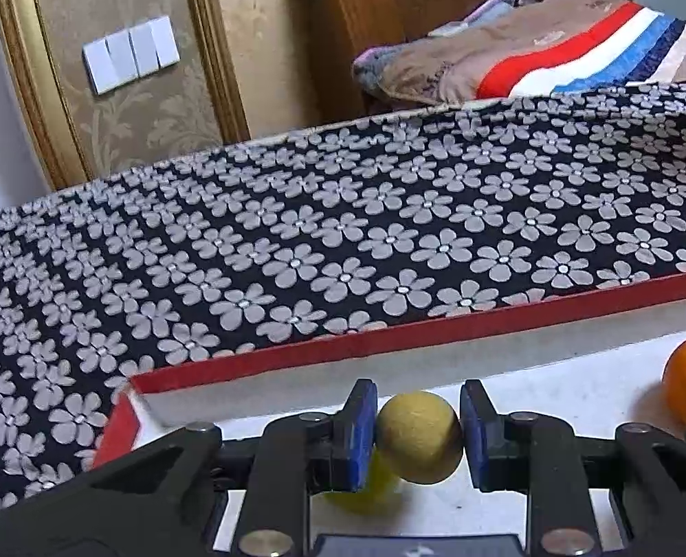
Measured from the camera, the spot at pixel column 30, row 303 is 36 cm away.
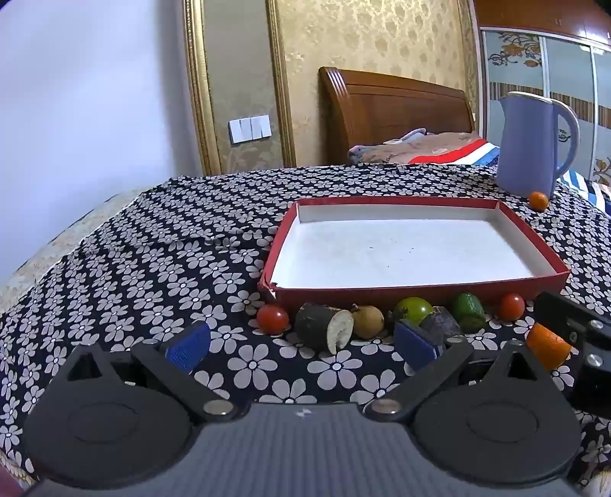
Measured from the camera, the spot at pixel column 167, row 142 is 92 cm away.
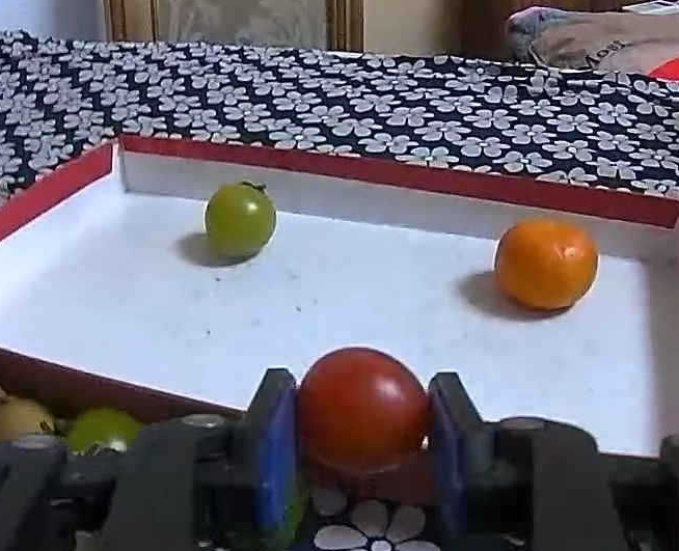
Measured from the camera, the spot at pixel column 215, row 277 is 36 cm away.
